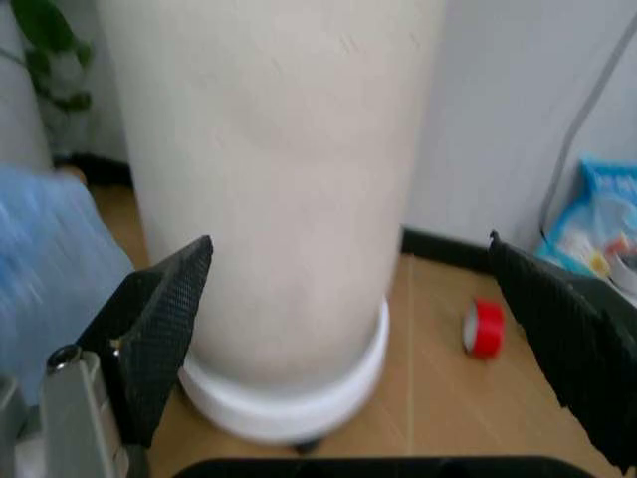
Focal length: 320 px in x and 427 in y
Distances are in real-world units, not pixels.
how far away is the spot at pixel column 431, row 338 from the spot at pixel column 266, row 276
0.445 m
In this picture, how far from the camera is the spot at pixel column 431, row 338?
0.667 m
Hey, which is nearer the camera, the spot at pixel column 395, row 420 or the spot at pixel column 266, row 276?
the spot at pixel column 266, row 276
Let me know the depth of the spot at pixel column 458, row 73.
0.708 m
